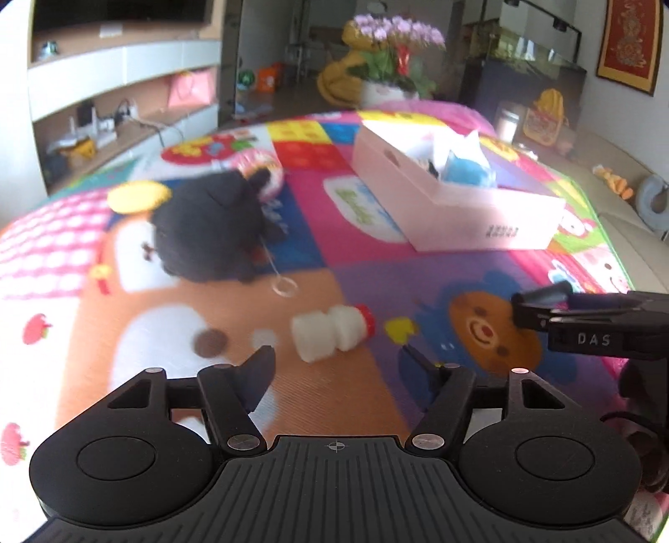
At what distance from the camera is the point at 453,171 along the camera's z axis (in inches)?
13.12

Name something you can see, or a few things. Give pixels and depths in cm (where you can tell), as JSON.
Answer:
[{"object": "yellow disc", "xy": [138, 194], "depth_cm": 25.0}, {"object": "black plush toy", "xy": [209, 230], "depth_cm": 16.9}, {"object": "red cap", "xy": [366, 321]}]

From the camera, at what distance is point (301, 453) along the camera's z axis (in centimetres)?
5.7

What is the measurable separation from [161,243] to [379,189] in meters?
0.235

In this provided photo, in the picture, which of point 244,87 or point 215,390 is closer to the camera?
point 215,390

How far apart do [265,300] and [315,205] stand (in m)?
0.142

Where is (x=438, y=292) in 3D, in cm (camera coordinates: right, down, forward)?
(8.1, 1.3, 23.3)

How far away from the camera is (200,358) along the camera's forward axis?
0.537 ft

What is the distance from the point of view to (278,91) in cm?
351.7

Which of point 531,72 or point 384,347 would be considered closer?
point 384,347

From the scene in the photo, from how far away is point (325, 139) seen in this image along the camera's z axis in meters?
0.464

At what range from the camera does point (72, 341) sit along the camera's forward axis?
14.9 cm

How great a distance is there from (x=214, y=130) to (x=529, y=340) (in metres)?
2.403

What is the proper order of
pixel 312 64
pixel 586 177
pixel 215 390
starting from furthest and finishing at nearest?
1. pixel 312 64
2. pixel 586 177
3. pixel 215 390

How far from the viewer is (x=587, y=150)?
1479 mm

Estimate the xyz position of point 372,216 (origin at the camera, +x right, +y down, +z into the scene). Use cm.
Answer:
(3.8, -5.9, 30.8)

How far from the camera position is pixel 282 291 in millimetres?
212

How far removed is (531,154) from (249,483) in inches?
39.97
